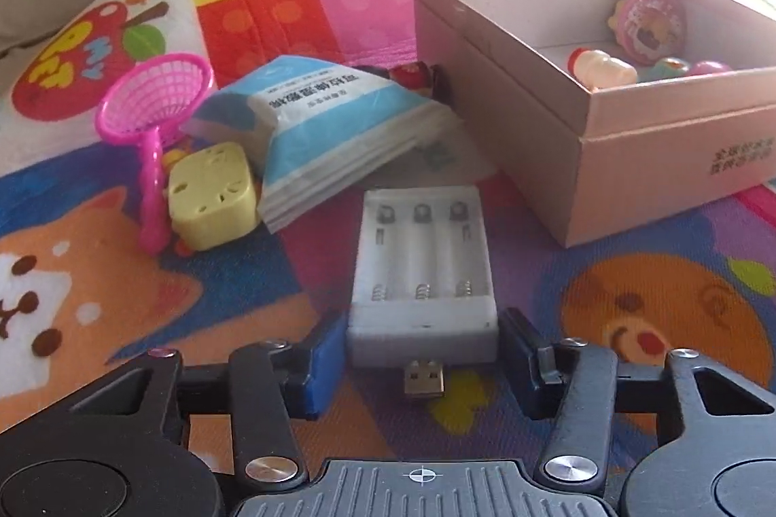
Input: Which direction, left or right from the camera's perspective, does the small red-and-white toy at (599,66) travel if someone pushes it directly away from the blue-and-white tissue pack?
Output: right
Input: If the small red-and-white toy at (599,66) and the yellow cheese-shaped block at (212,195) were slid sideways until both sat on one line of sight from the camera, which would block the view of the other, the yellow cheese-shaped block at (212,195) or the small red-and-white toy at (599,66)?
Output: the yellow cheese-shaped block
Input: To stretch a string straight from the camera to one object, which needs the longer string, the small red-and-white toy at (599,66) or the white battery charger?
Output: the small red-and-white toy
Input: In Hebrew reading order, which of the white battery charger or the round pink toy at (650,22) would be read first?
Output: the round pink toy
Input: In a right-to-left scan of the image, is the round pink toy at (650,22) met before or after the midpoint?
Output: before
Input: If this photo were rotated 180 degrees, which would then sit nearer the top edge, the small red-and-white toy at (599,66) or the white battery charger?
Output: the white battery charger
